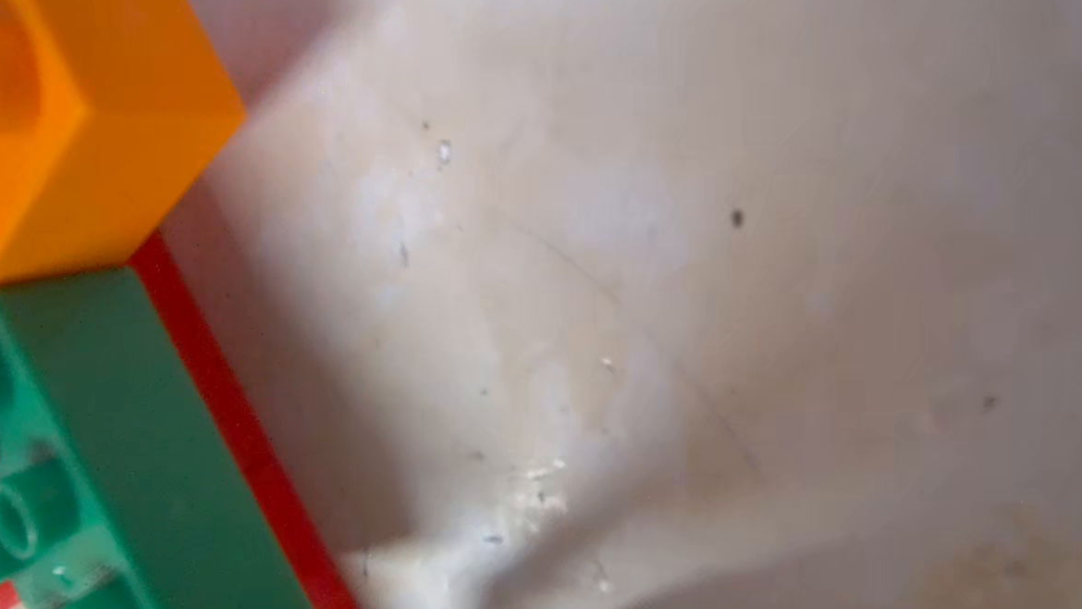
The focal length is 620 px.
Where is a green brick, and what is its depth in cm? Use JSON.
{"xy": [119, 519], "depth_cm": 7.5}
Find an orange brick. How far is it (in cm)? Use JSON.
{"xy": [27, 110], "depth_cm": 5.9}
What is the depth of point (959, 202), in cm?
6.0
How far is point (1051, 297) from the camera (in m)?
0.059
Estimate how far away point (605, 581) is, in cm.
9.0
